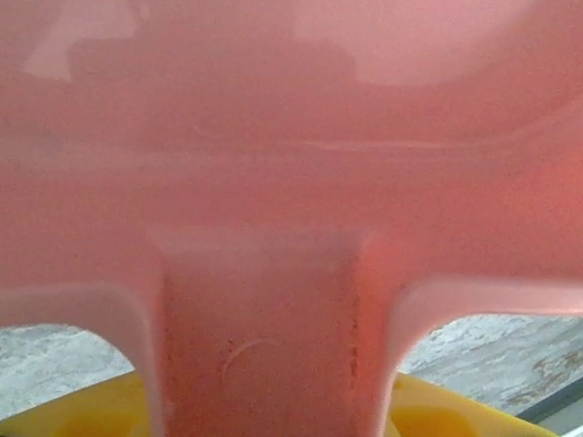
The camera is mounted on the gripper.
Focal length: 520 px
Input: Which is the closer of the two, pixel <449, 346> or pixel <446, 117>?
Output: pixel <446, 117>
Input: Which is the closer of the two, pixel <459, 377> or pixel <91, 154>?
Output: pixel <91, 154>
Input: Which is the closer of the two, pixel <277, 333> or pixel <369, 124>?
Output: pixel <277, 333>
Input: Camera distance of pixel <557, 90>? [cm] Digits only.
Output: 7.8
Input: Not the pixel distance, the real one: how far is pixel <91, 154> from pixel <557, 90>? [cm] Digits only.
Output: 7.0
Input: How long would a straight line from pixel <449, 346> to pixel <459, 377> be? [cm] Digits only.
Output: 2.0
